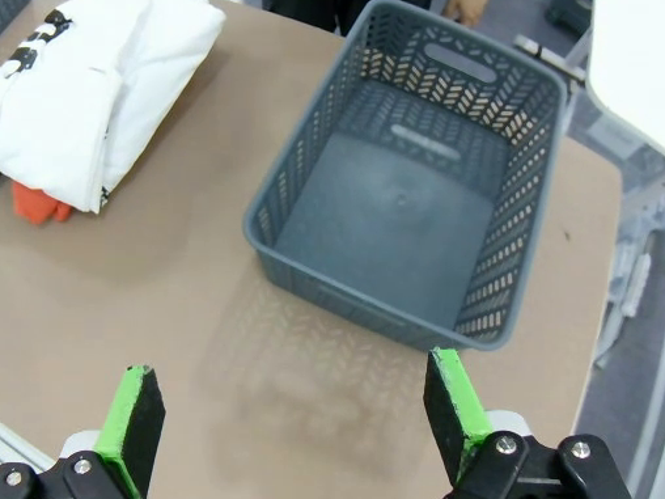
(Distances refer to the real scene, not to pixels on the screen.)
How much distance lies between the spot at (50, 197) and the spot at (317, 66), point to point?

Looks like 348 millimetres.

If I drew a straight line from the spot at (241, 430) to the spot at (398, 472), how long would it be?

It's about 155 millimetres.

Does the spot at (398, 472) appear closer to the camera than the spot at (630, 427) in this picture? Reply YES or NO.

YES

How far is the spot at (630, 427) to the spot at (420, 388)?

Somewhere around 1350 millimetres.

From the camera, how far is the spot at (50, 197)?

Looks like 431 millimetres.

